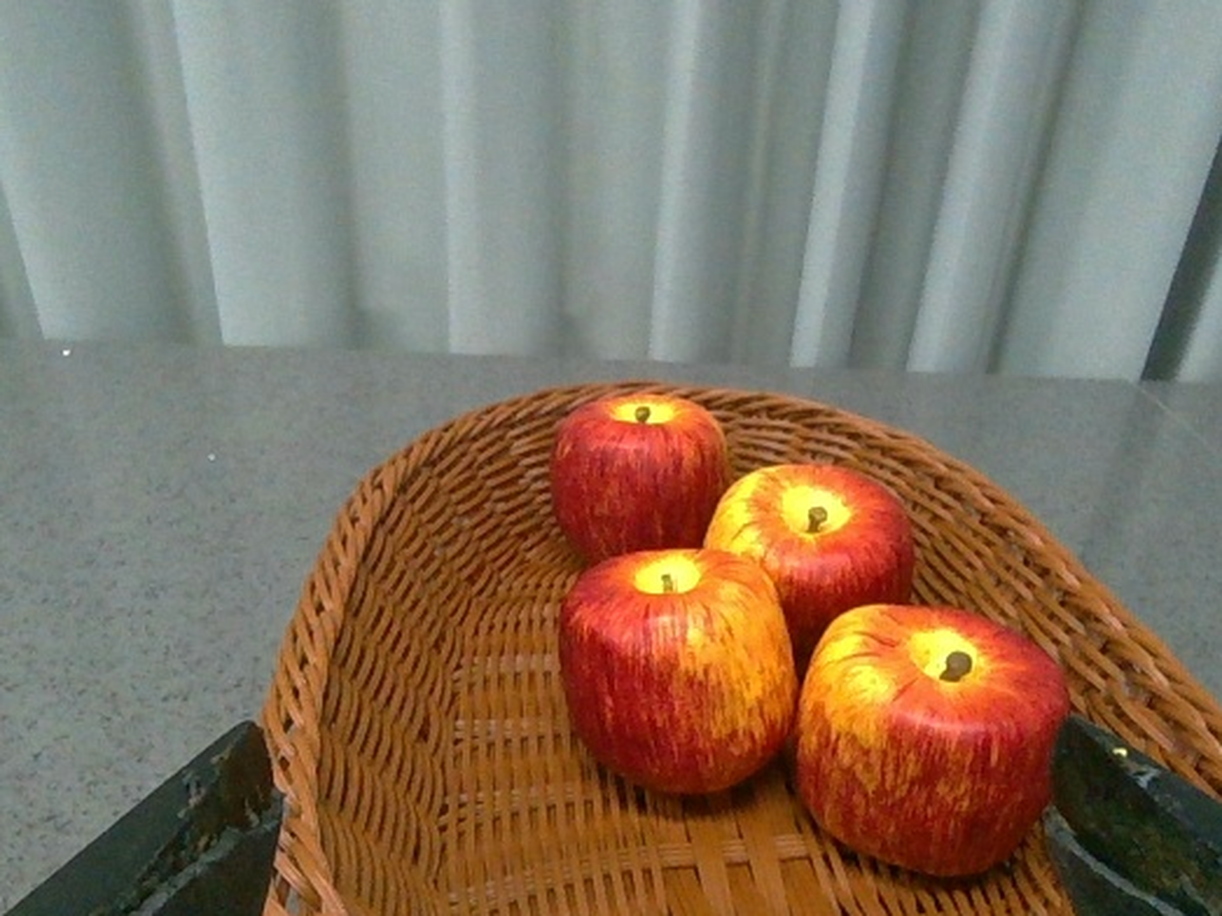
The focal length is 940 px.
The span of the apple at [678, 662] from edge to edge is 2.6 inches.
The distance from the camera to the basket is 9.6 inches.
